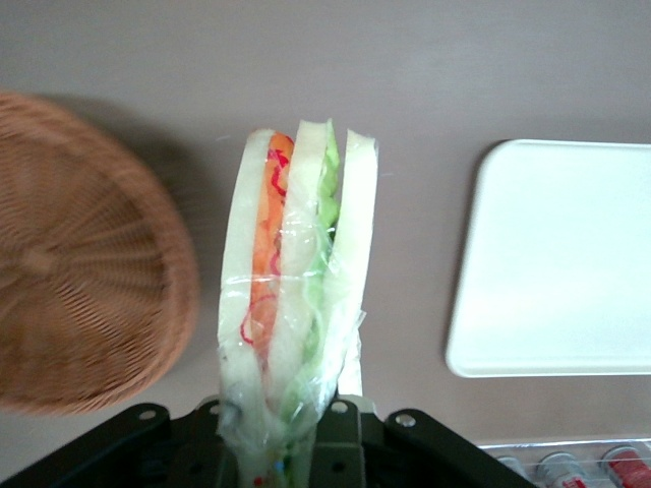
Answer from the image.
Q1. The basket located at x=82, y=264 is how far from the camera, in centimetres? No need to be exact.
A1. Roughly 36 centimetres.

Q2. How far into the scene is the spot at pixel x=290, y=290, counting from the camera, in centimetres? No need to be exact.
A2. 12 centimetres or so.

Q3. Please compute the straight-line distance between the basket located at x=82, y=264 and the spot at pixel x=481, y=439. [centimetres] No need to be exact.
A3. Somewhere around 50 centimetres.

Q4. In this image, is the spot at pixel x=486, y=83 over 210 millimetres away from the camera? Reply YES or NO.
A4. YES

